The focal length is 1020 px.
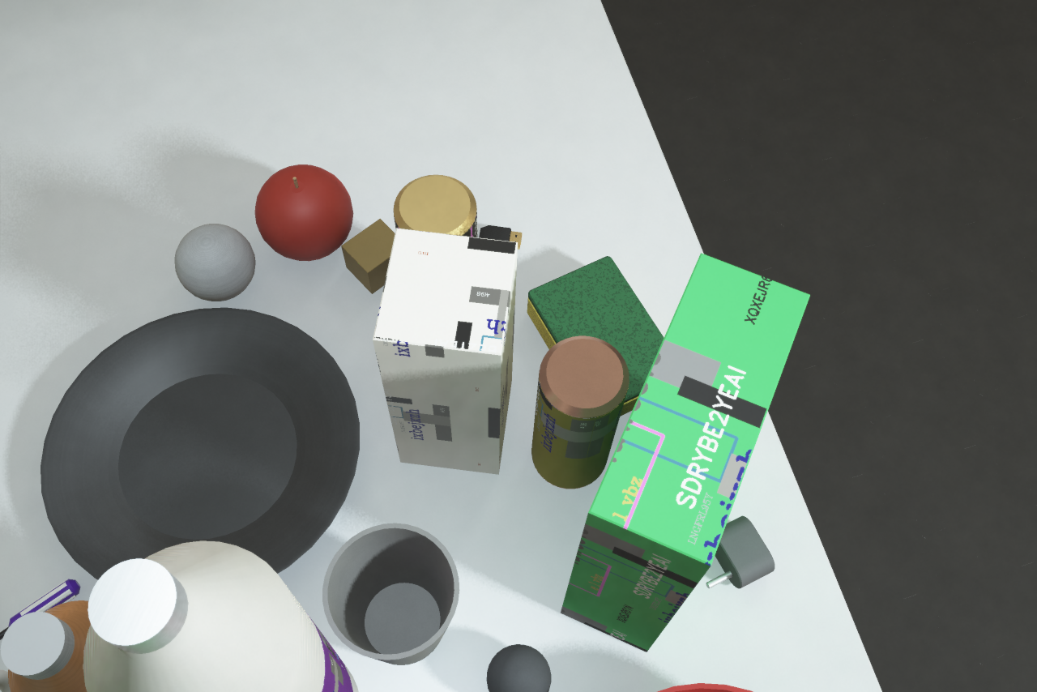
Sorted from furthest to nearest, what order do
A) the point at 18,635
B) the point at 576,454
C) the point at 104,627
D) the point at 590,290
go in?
the point at 590,290 → the point at 576,454 → the point at 18,635 → the point at 104,627

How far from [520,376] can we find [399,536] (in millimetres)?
177

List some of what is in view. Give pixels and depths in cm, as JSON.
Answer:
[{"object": "cup", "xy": [391, 593], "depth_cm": 66.3}, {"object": "bottle", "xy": [204, 628], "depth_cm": 38.0}]

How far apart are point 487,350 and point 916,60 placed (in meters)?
1.52

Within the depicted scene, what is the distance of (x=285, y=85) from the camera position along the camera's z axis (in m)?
0.86

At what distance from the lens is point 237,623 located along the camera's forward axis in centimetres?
39.6

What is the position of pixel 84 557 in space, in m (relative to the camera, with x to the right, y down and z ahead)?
(-0.278, 0.135, 0.654)

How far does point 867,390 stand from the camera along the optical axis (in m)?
1.49

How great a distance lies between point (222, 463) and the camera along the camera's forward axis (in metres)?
0.70

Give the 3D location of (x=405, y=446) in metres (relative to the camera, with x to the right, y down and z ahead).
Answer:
(-0.075, 0.067, 0.678)

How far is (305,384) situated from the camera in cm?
72.1

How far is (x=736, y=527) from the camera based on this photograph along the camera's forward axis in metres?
0.67

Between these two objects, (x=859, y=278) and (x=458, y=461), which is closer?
(x=458, y=461)

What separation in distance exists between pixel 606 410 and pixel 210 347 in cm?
31.1

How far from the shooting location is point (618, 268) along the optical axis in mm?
749

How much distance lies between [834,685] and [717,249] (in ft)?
3.36

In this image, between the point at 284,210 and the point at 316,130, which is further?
the point at 316,130

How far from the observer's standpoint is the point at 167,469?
69.8 centimetres
